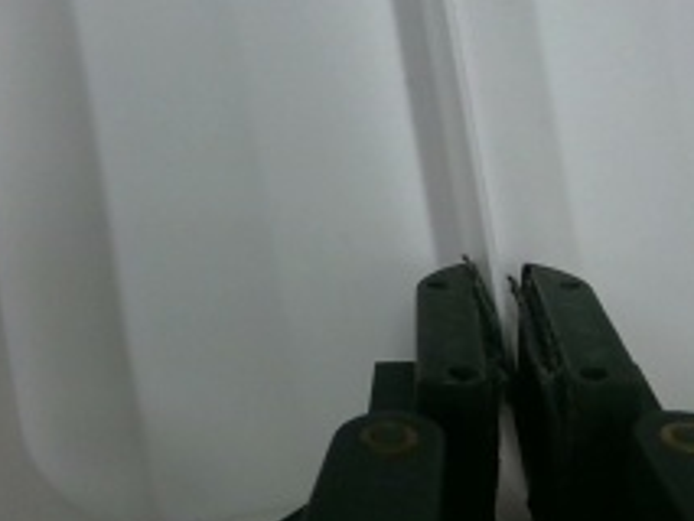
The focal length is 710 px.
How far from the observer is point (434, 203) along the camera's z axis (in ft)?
0.622

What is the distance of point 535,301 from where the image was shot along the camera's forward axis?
0.108m

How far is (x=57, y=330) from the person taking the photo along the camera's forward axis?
0.196 metres

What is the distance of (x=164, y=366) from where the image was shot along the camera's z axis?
19.4cm

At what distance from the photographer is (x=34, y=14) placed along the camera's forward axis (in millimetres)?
202

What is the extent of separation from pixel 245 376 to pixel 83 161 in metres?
0.072

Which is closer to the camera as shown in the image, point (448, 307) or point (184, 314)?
point (448, 307)

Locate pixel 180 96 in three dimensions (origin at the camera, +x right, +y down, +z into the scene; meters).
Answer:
(-0.044, -0.044, 0.199)

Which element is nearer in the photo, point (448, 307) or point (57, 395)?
point (448, 307)

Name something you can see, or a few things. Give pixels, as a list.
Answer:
- divider (457,135)

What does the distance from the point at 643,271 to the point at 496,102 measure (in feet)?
0.200

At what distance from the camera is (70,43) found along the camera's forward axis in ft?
0.661

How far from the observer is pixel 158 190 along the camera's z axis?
19.8cm

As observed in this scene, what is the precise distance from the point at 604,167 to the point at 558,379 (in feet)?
0.395

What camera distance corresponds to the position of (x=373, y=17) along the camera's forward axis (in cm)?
19.5

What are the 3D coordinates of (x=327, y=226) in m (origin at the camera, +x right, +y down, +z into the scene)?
(-0.005, -0.009, 0.193)

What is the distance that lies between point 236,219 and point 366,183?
36 millimetres
